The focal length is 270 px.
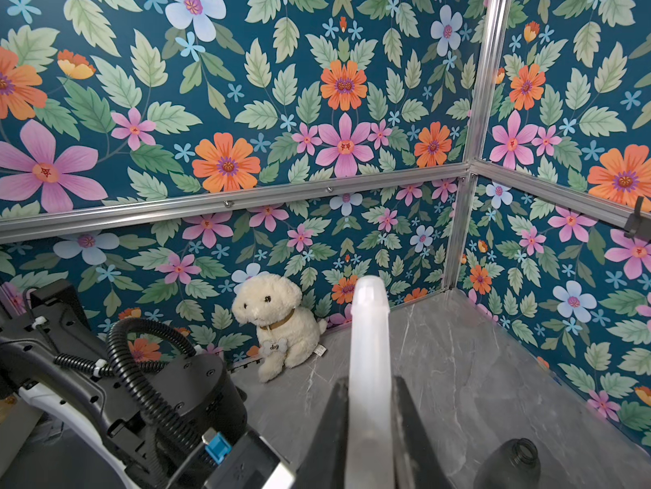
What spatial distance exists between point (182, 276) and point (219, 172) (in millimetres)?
233

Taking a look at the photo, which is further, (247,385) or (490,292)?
(490,292)

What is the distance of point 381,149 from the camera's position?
2.134 feet

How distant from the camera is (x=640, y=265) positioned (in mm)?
424

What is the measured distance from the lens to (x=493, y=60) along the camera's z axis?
24.11 inches

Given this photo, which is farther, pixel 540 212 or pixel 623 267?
pixel 540 212

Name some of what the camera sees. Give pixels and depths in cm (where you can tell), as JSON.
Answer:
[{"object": "cream plush dog", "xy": [275, 322], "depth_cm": 66.2}, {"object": "translucent whitish spray nozzle", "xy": [368, 338]}]

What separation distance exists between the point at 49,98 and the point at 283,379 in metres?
0.614

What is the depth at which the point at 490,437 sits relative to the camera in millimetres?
504

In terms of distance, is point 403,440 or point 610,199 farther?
point 610,199

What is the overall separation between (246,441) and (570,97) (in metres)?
0.722

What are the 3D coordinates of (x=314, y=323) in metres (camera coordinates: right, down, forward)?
(-0.022, 0.185, 0.706)

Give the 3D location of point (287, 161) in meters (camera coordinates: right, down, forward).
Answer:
(-0.077, -0.165, 0.596)

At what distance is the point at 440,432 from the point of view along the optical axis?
0.524m

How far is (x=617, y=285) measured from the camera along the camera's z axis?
0.463 m

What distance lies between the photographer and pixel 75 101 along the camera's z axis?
0.464 meters

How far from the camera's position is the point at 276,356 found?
0.663m

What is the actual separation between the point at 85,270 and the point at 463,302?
3.019 feet
